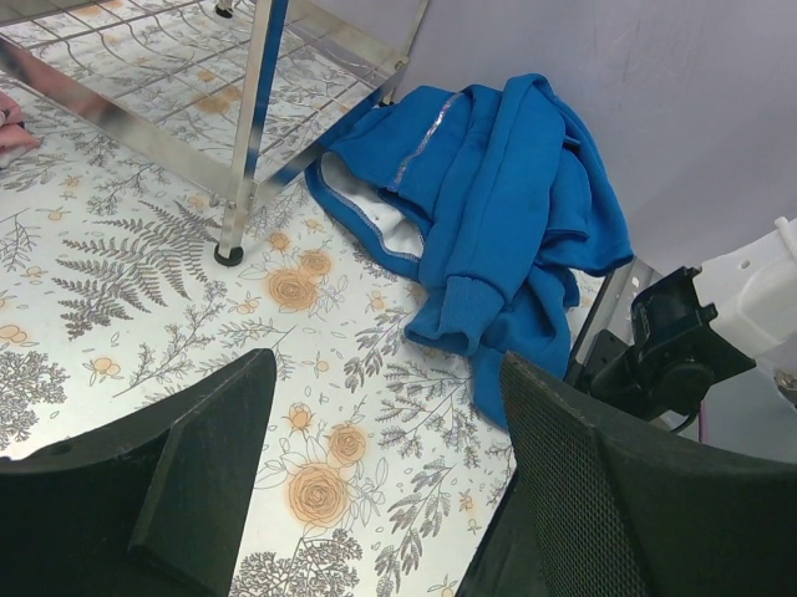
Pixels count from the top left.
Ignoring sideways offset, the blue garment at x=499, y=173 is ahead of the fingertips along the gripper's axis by 333 millimetres.
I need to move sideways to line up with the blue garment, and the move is 111 millimetres to the right.
